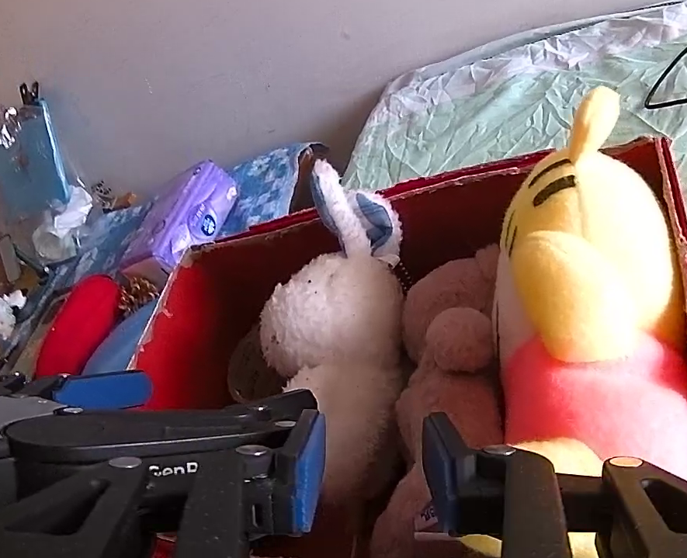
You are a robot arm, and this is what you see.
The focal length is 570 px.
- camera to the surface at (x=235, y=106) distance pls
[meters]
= 0.791
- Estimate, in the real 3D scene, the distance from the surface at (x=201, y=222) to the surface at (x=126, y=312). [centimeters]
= 13.4
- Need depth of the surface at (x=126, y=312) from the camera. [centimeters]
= 62.5
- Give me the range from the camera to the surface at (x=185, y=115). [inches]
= 32.5
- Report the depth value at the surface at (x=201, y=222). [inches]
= 25.4
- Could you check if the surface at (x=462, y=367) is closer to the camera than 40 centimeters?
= Yes.
